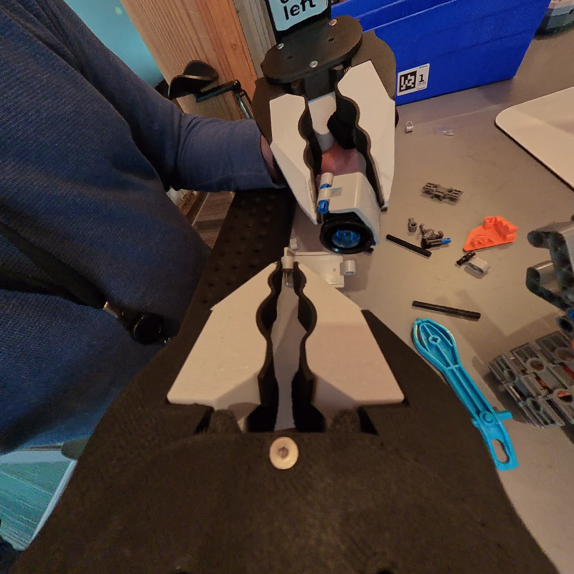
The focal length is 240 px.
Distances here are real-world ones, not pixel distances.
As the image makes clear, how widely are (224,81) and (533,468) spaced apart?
0.80m

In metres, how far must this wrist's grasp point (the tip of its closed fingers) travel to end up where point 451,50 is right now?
0.40

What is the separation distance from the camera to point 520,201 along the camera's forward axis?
0.23 meters

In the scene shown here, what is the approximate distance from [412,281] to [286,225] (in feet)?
0.51

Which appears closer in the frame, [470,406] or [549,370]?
[549,370]

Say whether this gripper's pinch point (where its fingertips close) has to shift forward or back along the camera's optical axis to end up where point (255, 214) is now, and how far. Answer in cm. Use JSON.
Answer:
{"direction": "forward", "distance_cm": 16.0}

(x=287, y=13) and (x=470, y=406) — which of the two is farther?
(x=287, y=13)

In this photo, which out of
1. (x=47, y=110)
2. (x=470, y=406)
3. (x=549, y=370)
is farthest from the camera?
(x=47, y=110)

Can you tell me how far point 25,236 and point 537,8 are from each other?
0.56 meters

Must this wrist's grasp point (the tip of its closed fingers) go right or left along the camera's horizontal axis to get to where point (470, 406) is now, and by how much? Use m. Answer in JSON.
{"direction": "right", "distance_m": 0.113}

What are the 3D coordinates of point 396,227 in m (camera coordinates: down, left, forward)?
(-0.064, -0.118, 0.260)

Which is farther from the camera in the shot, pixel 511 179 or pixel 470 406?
pixel 511 179

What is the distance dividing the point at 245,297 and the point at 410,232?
0.22 m

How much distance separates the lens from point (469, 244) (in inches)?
8.71

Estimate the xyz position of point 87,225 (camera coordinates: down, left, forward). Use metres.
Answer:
(-0.049, 0.159, 0.192)

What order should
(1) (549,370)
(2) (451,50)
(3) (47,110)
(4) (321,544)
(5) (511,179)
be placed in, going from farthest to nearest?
1. (2) (451,50)
2. (5) (511,179)
3. (3) (47,110)
4. (1) (549,370)
5. (4) (321,544)

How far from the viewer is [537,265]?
0.11m

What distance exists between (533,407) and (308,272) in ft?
0.47

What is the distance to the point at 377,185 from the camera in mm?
132

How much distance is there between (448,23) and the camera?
0.29 m

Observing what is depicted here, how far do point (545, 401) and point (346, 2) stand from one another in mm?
643

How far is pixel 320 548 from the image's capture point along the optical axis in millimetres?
38

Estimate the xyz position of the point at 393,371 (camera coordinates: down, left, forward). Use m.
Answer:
(0.025, -0.031, 0.071)

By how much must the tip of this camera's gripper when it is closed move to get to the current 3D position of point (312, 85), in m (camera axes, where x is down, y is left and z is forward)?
(-0.131, -0.018, 0.021)

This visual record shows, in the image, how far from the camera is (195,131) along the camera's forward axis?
34.5cm

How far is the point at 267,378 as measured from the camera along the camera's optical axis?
72mm

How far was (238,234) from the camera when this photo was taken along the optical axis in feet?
0.98
